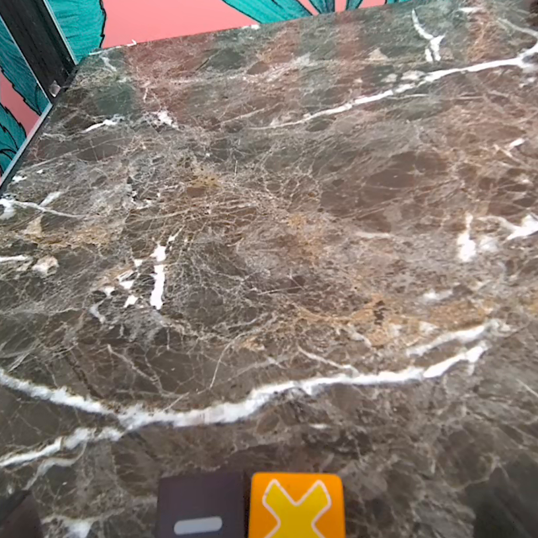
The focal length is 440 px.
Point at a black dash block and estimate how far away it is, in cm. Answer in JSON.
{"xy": [198, 529], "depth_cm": 13.9}
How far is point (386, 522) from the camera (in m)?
0.14
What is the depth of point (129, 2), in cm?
41.1
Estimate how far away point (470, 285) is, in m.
0.19
